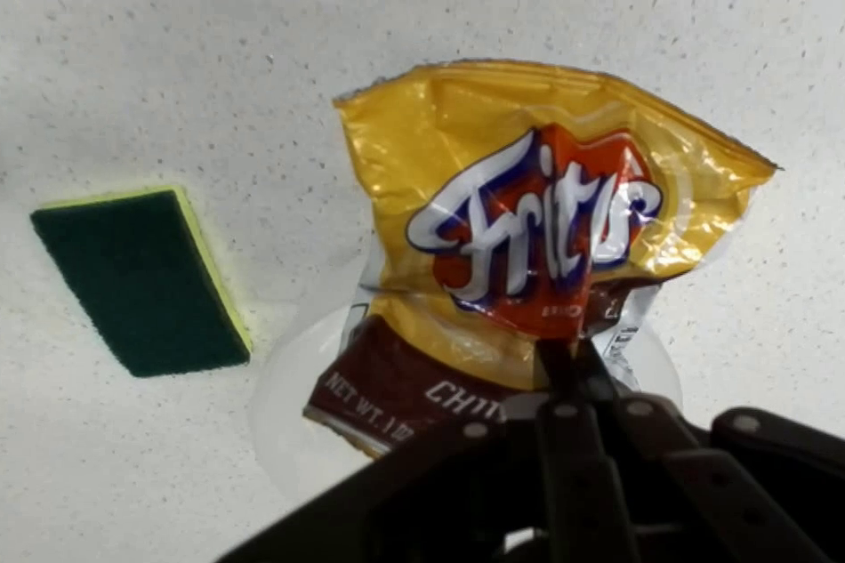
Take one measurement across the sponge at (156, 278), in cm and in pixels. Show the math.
True span ≈ 7.2 cm
Edge pixels: (85, 310), (210, 255)
Span in the image = √((210 − 85)² + (310 − 255)²) = 137 px
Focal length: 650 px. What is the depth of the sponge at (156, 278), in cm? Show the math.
Depth = focal length × true span / span in the image = 650 × 7.2 / 137 = 34.2 cm
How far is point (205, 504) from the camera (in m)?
0.48
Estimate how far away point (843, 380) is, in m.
0.41
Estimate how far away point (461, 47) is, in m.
0.28
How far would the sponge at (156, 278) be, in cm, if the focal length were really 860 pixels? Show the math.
Depth = focal length × true span / span in the image = 860 × 7.2 / 137 = 45.2 cm
